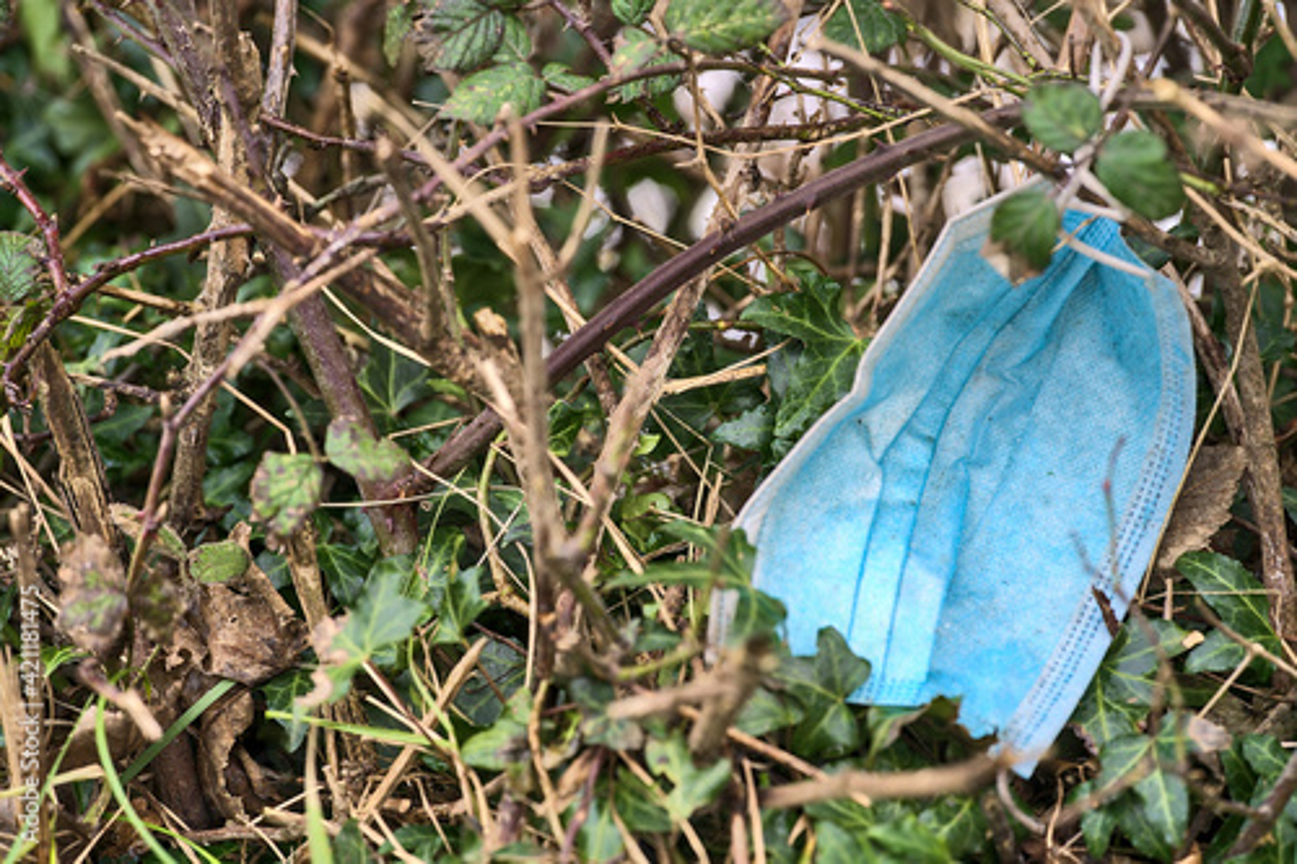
(1) which of the green ivy leaf near (815, 354) and the mask ear loop does the camera see from farther away
Solution: green ivy leaf
(2) Is the breadth of the green ivy leaf near (815, 354) smaller than 0.034m?
Solution: no
(3) Edge to edge, how wide is the mask ear loop, in m?
Solution: 0.004
